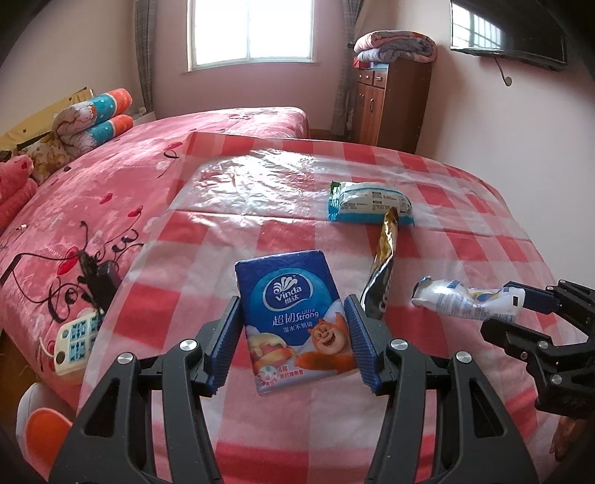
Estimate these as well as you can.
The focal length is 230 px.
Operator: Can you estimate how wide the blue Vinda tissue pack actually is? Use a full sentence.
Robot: The blue Vinda tissue pack measures 4.8 centimeters across.
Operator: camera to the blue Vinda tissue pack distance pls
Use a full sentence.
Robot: From the viewpoint of this photo, the blue Vinda tissue pack is 10.4 centimeters away.
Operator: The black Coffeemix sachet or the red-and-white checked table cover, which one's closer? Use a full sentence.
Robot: Of the black Coffeemix sachet and the red-and-white checked table cover, the one nearer the lens is the black Coffeemix sachet.
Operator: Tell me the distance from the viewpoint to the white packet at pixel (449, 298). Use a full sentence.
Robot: The depth of the white packet at pixel (449, 298) is 13.0 centimeters.
